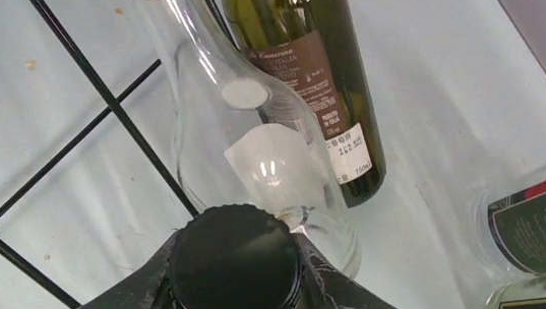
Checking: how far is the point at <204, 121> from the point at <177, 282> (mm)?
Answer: around 136mm
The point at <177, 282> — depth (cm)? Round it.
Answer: around 10cm
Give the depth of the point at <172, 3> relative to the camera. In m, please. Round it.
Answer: around 0.20m
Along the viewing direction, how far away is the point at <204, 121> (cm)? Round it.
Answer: around 23cm
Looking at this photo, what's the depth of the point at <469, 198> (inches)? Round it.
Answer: around 18in
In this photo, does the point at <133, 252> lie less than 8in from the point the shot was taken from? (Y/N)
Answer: N
